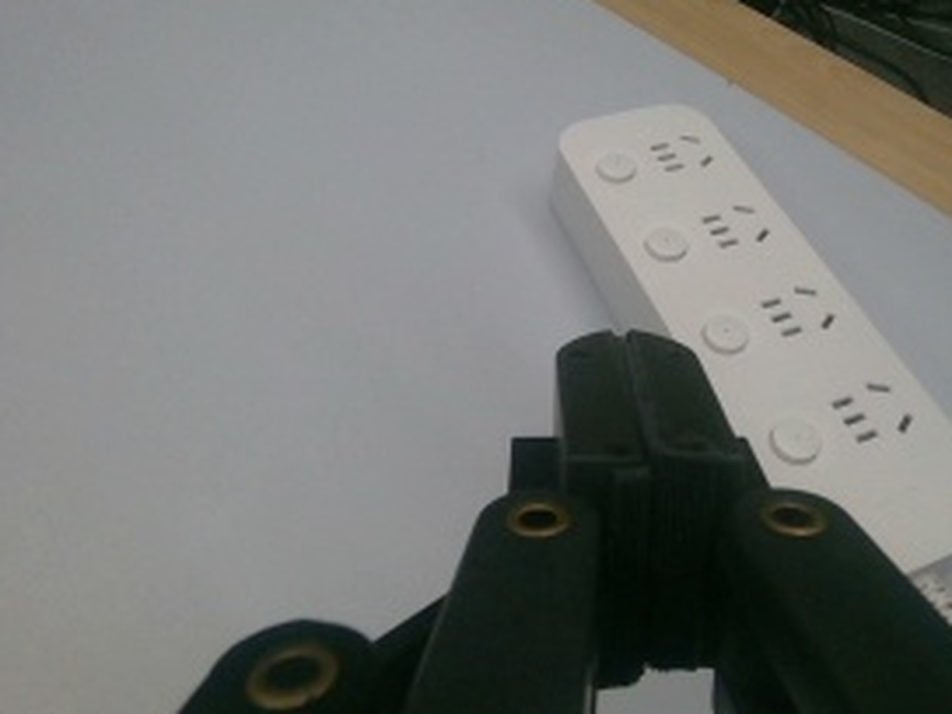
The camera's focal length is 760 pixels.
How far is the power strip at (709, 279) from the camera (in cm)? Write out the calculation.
Actual span ~ 19.7 cm
Edge pixels: (585, 123), (935, 561)
Span in pixels = sqrt((935 - 585)**2 + (561 - 123)**2) = 561 px
Distance from the camera = focal length * actual span / span in pixels = 760 * 19.7 / 561 = 26.7 cm
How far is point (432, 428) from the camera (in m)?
0.255
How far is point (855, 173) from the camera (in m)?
0.345
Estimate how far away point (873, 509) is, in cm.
21.2
